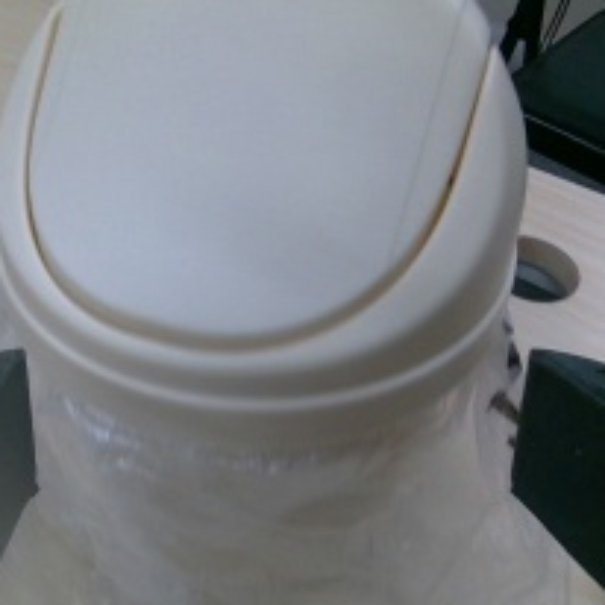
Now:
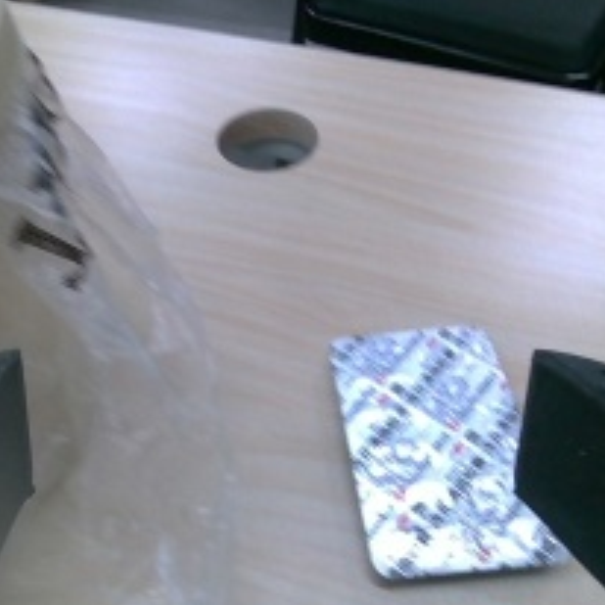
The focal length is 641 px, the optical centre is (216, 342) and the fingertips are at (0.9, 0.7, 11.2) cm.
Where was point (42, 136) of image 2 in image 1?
[508, 337]
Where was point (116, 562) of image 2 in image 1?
out of view
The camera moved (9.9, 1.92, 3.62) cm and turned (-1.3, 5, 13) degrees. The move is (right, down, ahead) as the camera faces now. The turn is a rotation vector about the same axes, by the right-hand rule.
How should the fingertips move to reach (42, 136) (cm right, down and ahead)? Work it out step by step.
Same point in image 1: (508, 337)
Lens distortion: small
Without the rotation = (508, 337) rotated by (1.3, -5, -13) degrees = (434, 266)
Disparity in x = 434 - 42 = 392 px
Pixels from centre = 434 - 216 = 218 px
Depth = (focal length * move right - pixels from centre * move ahead) / disparity = (641 * 9.9 - 218 * 3.62) / 392 = (6345.9 - 789.16) / 392 = 5556.74 / 392 = 14.2 cm
Right of the camera = (x - centre x) * depth / focal length = (42 - 216) * 14.2 / 641 = -3.9 cm
Down from the camera = (y - centre y) * depth / focal length = (136 - 342) * 14.2 / 641 = -4.6 cm
Offset = (right, down, depth) - fingertips = (-3.9, -4.6, 14.2) - (0.9, 0.7, 11.2) = (-4.8, -5.3, 3.0) cm
Between the fingers? no
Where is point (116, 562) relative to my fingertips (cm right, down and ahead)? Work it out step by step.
Same point in image 1: out of view, so can't triangulate
Estimated depth ~ 17.8 cm
Right of the camera = (x - centre x) * depth / focal length = (116 - 216) * 17.8 / 641 = -2.8 cm
Down from the camera = (y - centre y) * depth / focal length = (562 - 342) * 17.8 / 641 = 6.1 cm
Offset = (right, down, depth) - fingertips = (-2.8, 6.1, 17.8) - (0.9, 0.7, 11.2) = (-3.7, 5.4, 6.6) cm
Between the fingers? no
